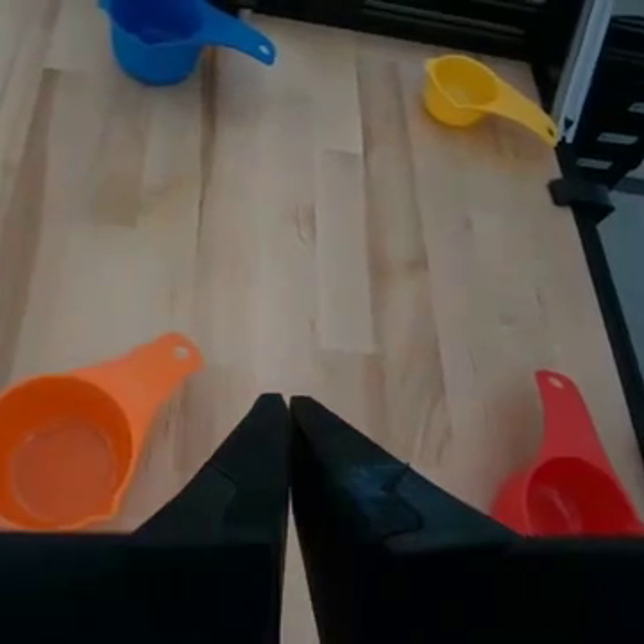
Along the gripper's pointing direction, how far is the fingertip plane from the orange cup at <63, 428> in mm? A rough figure will do.
Answer: 215 mm.
How far would the fingers have to move in a straight line to touch the blue measuring cup at <154, 45> in mm? A rough figure will do.
Answer: 427 mm.
How far away from the fingertips is the red measuring cup at <564, 499> in mm? A rough figure will do.
Answer: 347 mm.
How far should the hand move laterally to line up with the orange cup at <63, 428> in mm? A rough figure will do.
Answer: 121 mm left.
